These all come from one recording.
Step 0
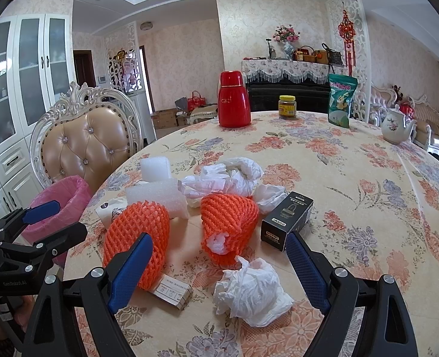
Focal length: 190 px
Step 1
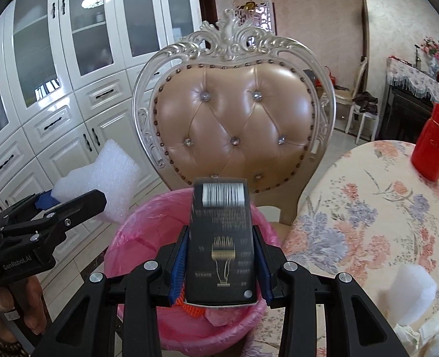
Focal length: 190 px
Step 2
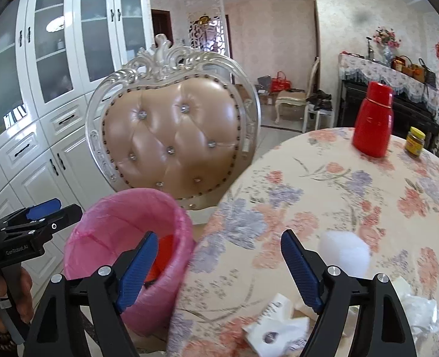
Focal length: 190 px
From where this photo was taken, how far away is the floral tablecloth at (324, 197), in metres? 0.33
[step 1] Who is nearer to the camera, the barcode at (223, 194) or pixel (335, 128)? barcode at (223, 194)
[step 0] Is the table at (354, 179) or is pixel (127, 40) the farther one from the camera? pixel (127, 40)
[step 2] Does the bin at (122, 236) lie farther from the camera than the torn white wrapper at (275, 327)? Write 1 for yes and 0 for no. 1
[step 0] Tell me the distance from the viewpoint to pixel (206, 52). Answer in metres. 3.33
